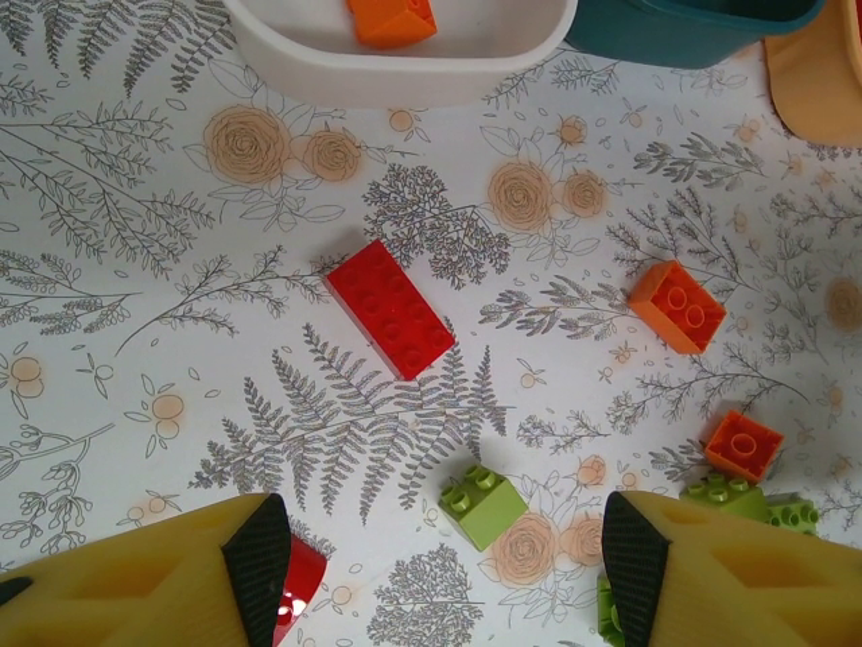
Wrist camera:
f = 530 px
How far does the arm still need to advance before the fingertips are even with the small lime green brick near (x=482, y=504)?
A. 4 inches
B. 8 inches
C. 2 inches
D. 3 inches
A
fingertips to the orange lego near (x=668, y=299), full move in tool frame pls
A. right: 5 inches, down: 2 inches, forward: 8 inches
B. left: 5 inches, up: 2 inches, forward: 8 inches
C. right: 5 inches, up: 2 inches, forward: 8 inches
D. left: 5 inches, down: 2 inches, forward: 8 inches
A
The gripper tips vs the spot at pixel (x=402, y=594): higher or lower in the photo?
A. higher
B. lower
A
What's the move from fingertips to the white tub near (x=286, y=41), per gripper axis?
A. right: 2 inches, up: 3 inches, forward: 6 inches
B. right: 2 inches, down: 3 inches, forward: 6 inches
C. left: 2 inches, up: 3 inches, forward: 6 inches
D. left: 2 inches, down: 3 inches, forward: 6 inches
C
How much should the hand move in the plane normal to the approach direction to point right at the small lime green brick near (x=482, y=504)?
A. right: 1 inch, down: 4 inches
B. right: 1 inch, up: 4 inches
A
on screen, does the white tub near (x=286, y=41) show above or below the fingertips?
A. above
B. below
A
